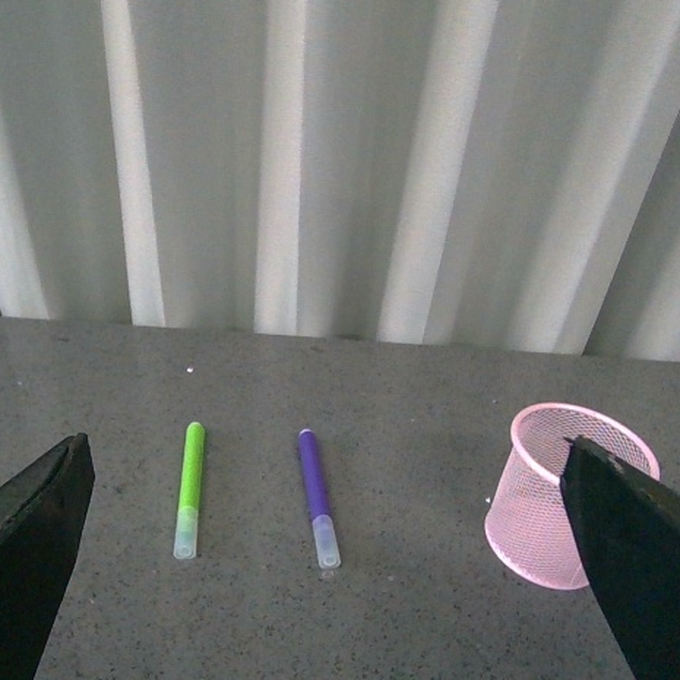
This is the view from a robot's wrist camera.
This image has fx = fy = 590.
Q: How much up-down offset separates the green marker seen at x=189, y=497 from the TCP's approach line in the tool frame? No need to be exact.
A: down 258 millimeters
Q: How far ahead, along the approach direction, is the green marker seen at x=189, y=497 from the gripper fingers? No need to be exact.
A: 246 millimeters
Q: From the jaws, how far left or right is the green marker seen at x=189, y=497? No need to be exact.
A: left 69 millimeters
